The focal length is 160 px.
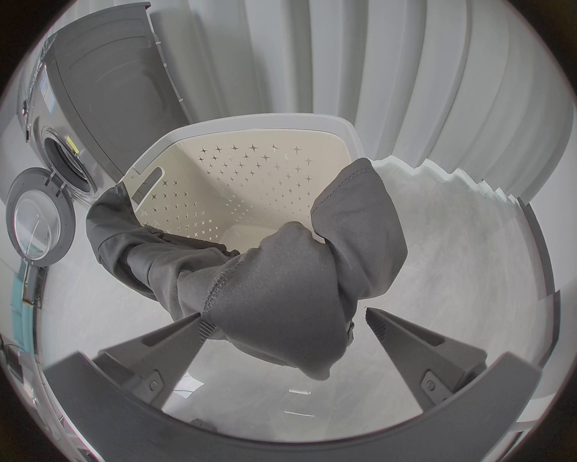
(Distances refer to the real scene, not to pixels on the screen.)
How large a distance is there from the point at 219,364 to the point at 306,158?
53.7 centimetres

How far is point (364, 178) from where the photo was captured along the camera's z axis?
11.5 centimetres

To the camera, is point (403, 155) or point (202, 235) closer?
point (202, 235)

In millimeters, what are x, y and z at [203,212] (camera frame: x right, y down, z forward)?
(-242, -51, 406)

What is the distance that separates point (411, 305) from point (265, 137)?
1.787 feet

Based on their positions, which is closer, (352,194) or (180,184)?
(352,194)

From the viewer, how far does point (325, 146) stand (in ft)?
0.720

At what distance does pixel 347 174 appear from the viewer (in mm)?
122

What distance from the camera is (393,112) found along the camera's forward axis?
0.425 metres

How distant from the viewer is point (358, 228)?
3.96 inches

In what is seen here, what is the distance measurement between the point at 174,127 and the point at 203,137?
34.5 centimetres

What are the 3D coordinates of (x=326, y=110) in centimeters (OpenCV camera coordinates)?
(14.1, -45.8, 50.0)

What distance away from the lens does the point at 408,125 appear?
0.466 m

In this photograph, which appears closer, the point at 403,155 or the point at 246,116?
the point at 246,116

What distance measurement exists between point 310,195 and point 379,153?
0.516 metres

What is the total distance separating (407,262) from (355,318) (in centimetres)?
24.3

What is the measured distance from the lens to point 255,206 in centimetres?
41.6

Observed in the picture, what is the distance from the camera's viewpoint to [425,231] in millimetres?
451

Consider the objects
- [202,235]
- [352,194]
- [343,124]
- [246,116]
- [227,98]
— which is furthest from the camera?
[227,98]

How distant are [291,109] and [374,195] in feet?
1.945

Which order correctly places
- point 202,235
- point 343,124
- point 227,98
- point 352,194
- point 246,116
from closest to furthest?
point 352,194 < point 343,124 < point 246,116 < point 202,235 < point 227,98

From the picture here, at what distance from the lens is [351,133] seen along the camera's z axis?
0.520 feet

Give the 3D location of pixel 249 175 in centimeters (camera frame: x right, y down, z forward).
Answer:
(-8.7, -12.0, 32.6)
